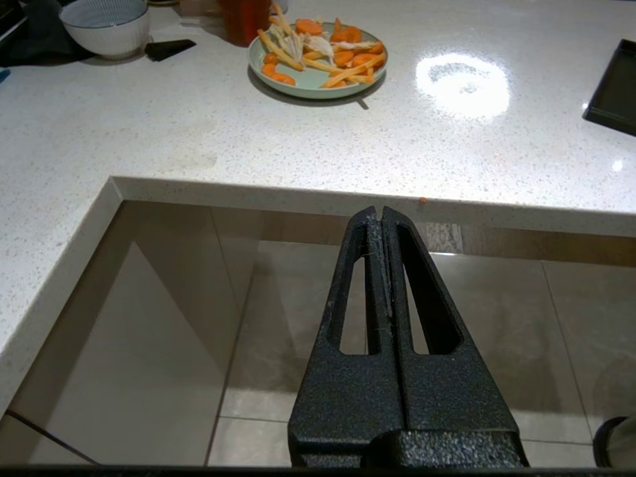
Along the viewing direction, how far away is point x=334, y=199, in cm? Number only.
46.8

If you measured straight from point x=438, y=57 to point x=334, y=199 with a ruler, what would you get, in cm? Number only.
34.9

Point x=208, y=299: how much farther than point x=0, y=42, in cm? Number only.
31.6

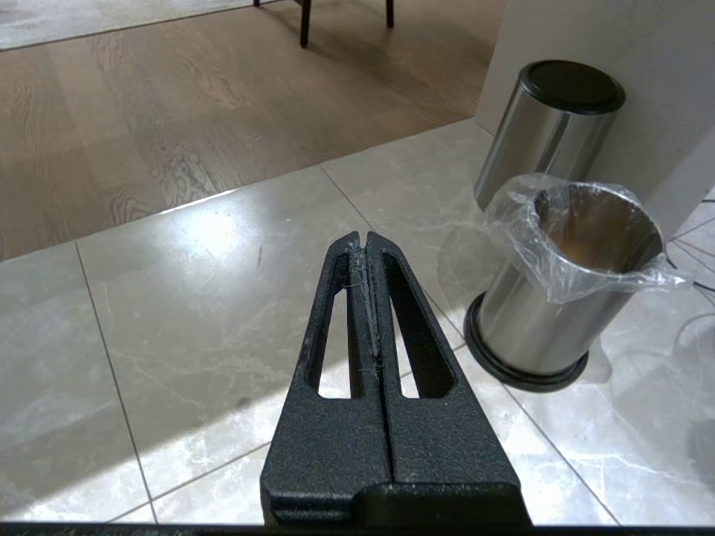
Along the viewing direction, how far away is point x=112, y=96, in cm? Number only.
143.6

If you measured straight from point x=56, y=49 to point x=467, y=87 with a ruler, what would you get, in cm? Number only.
141.0

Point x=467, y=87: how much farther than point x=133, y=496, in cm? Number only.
92.9

